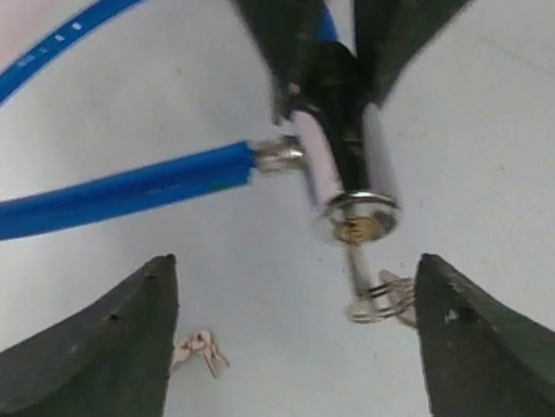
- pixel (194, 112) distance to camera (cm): 47.5
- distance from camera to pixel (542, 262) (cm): 29.4
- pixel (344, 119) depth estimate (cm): 16.9
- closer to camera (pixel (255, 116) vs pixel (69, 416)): pixel (69, 416)
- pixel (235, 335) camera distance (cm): 38.4
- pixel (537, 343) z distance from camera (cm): 9.3
